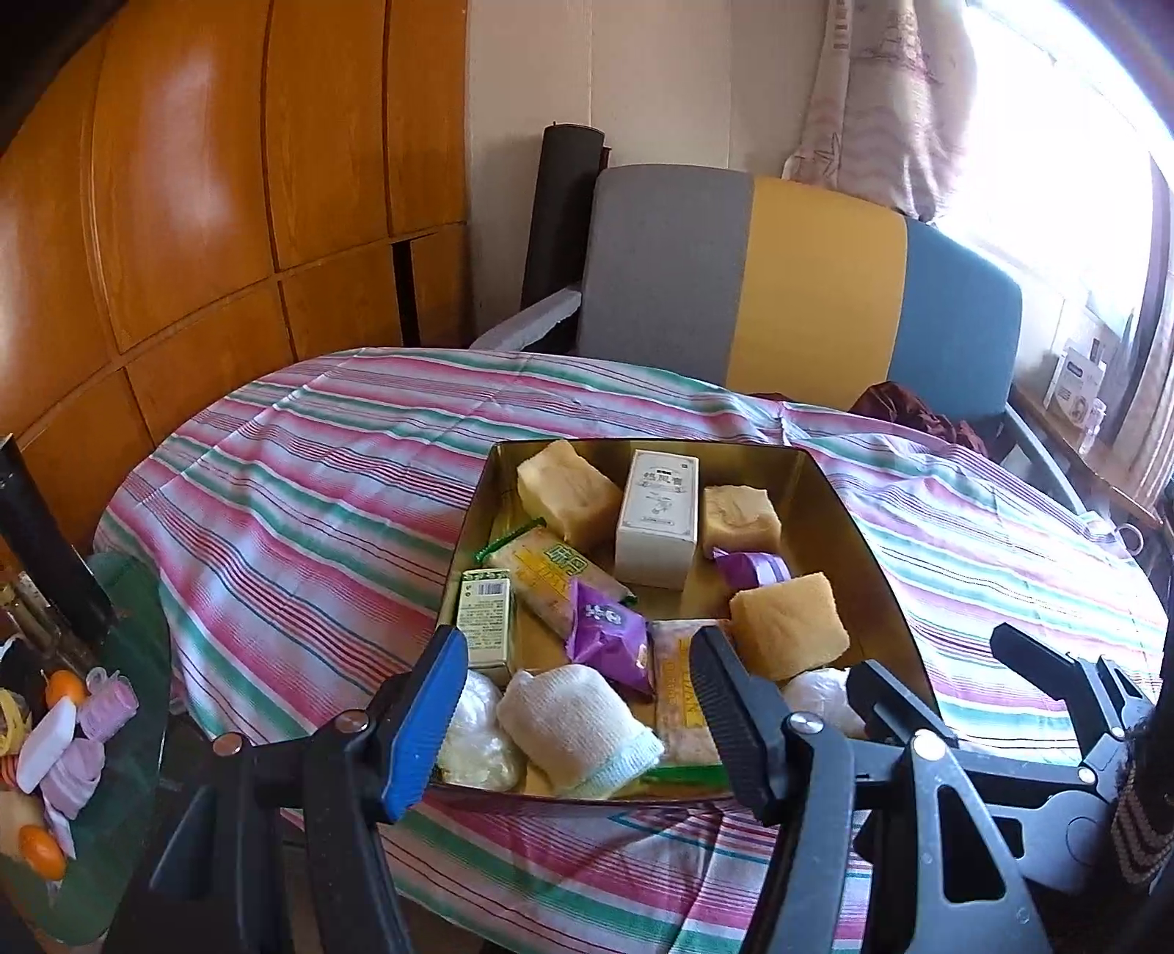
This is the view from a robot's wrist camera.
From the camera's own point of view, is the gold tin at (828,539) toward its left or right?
right
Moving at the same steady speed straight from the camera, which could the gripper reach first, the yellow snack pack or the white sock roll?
the white sock roll
